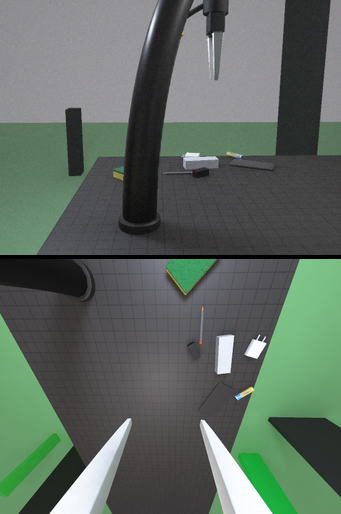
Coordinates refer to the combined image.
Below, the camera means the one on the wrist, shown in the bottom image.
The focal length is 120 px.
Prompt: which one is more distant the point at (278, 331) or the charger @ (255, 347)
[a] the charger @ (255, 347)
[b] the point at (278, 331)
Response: [b]

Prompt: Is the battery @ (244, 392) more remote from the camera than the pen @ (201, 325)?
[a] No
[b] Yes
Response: [b]

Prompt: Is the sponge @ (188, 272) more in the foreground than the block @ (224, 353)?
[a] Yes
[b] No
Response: [a]

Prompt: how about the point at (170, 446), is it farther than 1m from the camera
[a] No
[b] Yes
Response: [a]

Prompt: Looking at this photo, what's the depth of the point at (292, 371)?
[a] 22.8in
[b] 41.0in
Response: [b]

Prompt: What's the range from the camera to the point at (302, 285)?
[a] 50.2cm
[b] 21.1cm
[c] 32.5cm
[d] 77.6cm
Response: [d]

